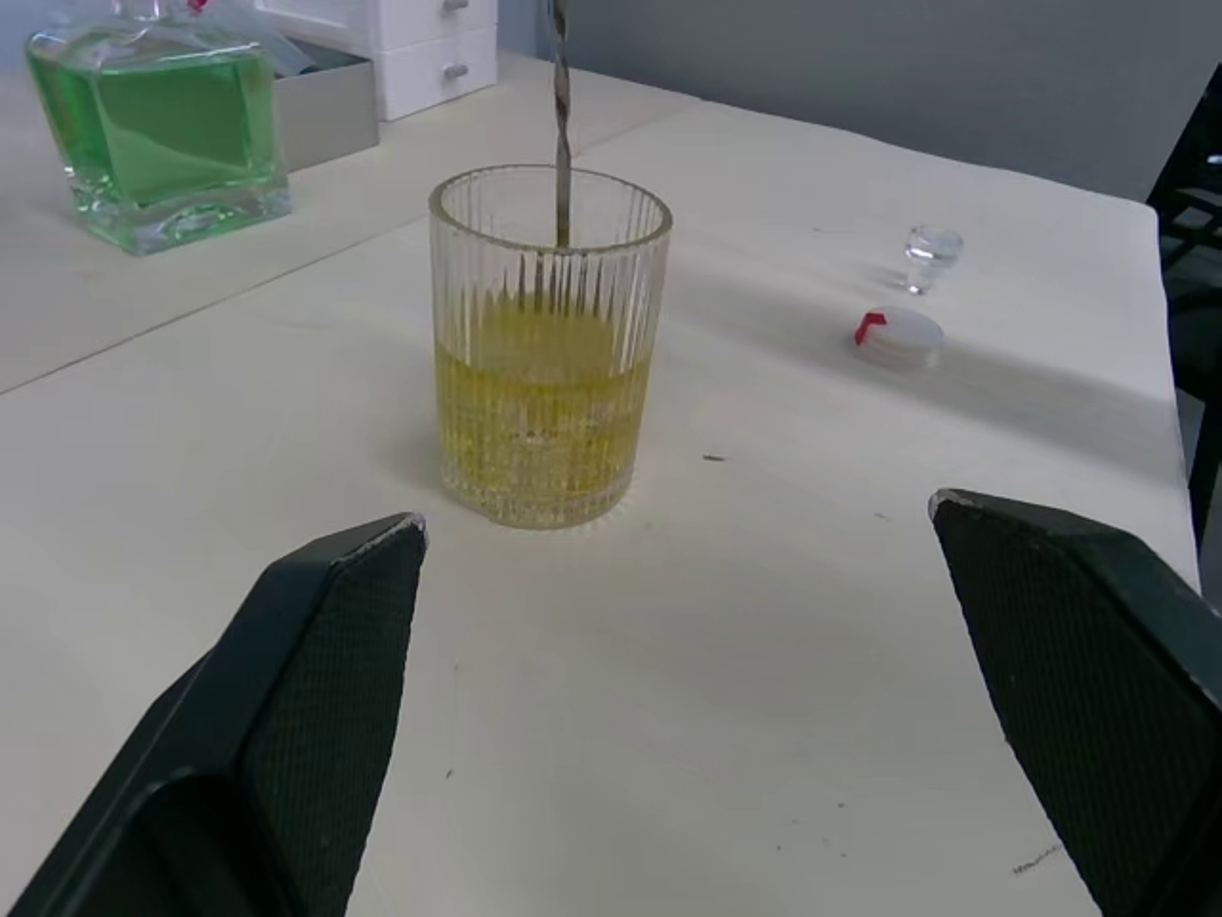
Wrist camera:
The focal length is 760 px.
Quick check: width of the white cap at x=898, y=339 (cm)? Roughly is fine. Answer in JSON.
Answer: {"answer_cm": 4}
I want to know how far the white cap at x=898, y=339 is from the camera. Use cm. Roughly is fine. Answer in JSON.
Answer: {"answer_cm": 36}
